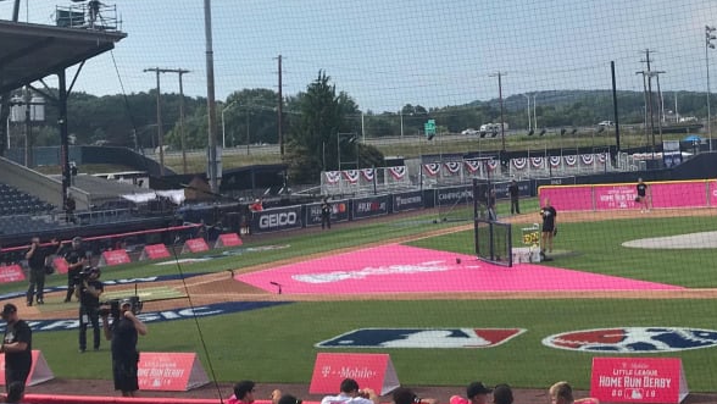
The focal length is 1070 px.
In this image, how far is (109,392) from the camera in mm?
16920

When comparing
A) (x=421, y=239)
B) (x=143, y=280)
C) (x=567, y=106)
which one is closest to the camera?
(x=567, y=106)

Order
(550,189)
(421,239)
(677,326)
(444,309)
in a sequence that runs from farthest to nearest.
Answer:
(550,189) → (421,239) → (444,309) → (677,326)

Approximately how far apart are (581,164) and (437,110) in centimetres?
5139

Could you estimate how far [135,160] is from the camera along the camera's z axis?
7508cm

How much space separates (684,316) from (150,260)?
2368cm

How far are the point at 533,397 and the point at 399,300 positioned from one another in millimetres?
10682

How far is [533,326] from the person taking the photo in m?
20.3

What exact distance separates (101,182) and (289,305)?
122 feet

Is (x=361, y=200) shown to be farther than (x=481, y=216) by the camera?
Yes

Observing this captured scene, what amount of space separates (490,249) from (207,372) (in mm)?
14602

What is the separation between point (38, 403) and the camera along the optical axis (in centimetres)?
1337

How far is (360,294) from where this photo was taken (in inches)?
1052

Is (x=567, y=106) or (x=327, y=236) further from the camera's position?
(x=327, y=236)

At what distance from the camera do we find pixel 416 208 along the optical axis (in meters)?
58.5

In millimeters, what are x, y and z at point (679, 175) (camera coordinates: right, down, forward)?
(17550, -1465, 57818)

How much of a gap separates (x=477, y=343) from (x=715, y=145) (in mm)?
39661

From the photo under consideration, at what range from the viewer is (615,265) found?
29.2 metres

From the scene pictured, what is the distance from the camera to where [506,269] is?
97.9ft

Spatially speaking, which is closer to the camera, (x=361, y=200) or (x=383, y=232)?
(x=383, y=232)

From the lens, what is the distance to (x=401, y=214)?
56203mm

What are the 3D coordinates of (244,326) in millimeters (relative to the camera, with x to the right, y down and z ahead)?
(-2402, 2627, 22696)

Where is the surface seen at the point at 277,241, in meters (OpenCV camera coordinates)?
(-3.34, 1.61, 44.31)
